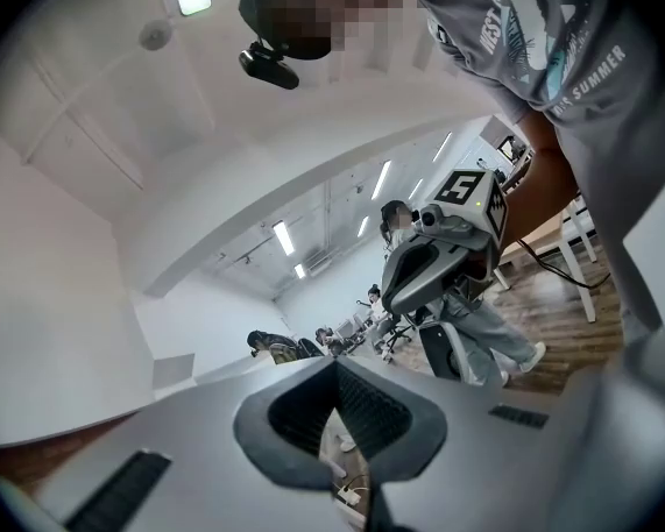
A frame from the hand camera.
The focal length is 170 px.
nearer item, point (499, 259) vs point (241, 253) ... Point (499, 259).
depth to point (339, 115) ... 1.41 m.
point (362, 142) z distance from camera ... 1.34 m.
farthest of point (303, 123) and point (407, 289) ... Point (303, 123).
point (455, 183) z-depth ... 0.18 m.
